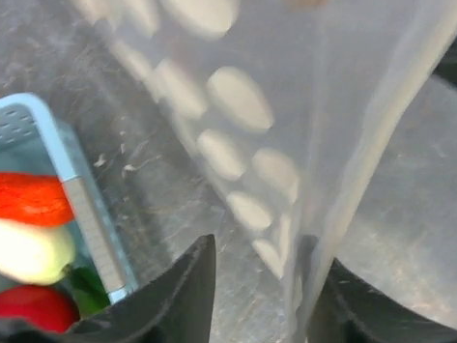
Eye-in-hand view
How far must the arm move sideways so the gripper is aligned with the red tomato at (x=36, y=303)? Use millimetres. left by 163 mm
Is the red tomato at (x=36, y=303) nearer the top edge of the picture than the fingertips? nope
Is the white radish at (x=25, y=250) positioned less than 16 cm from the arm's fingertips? nope
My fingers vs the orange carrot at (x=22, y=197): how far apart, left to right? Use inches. left by 6.4 in
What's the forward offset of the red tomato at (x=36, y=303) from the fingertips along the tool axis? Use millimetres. 49 mm
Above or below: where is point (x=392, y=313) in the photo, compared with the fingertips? below
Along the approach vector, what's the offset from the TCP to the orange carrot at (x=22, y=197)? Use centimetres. 9.8 cm
